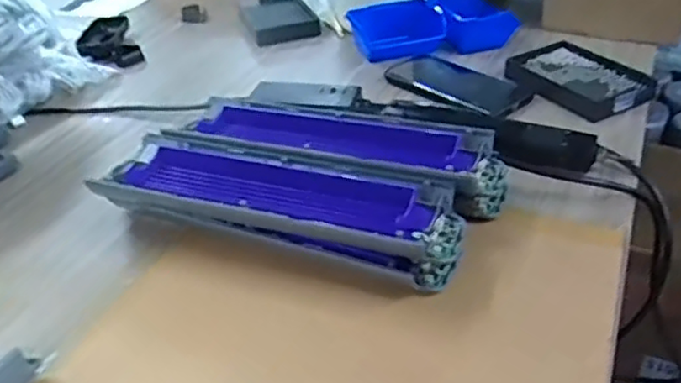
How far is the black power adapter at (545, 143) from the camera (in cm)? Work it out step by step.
Edges: (494, 138), (596, 154)
True size ~ 9.5 cm
Size in pixels = sqrt((596 - 494)**2 + (154 - 138)**2) = 103 px
Focal length ~ 670 px
Distance = focal length * true size / size in pixels = 670 * 9.5 / 103 = 61.8 cm
